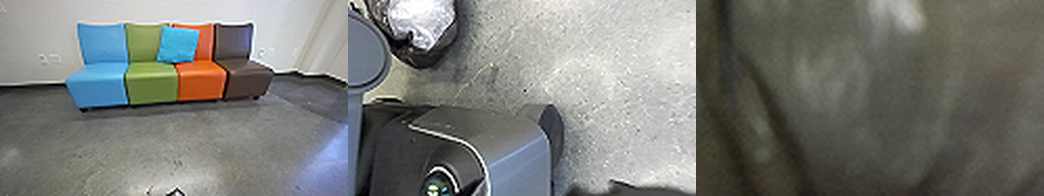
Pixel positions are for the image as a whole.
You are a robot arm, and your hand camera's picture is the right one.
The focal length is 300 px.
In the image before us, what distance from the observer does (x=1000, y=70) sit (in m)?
0.099

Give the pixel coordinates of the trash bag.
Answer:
[837, 92]

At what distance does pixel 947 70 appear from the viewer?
0.311 feet

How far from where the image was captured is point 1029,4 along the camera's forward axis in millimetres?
95

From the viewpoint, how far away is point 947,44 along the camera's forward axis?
0.092 meters

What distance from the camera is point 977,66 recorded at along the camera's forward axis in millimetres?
95

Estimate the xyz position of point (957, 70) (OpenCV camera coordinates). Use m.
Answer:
(0.026, -0.008, 0.095)

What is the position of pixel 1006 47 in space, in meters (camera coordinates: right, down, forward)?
(0.041, -0.015, 0.098)

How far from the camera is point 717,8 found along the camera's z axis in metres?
0.075

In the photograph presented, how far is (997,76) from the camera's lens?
9.9 centimetres

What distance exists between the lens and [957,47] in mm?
92
